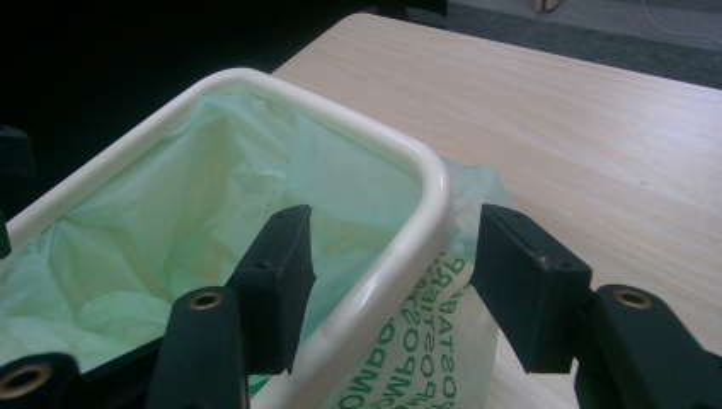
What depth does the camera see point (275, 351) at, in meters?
0.071 meters.

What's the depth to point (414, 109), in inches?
14.3 inches.

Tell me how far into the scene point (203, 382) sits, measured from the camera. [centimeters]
4.8 centimeters.

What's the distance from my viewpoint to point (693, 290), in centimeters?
21.2 centimeters.

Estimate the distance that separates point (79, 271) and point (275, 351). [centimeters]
15.4 centimeters.

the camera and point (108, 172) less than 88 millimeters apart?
No.

